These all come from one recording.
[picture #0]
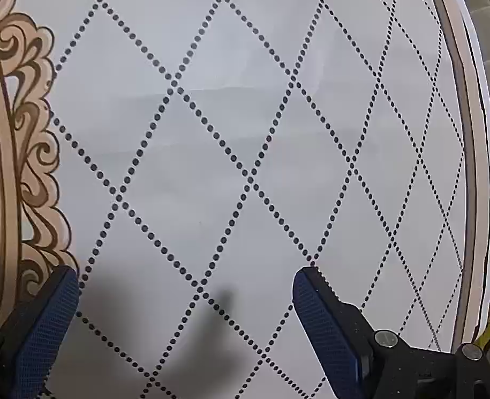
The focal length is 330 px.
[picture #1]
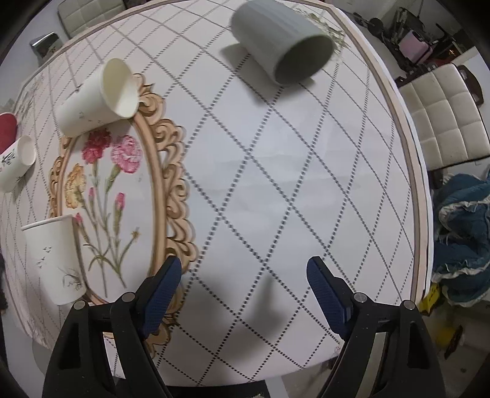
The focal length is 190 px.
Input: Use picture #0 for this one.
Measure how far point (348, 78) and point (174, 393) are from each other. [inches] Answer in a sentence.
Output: The estimated distance from point (174, 393) to point (348, 78) is 8.6 in.
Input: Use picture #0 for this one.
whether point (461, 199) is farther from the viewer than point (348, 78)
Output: Yes
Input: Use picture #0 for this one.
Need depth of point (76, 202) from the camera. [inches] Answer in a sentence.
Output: From the lens, point (76, 202) is about 5.7 in away.
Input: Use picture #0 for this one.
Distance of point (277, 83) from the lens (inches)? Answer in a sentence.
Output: The photo places point (277, 83) at a depth of 6.9 in.
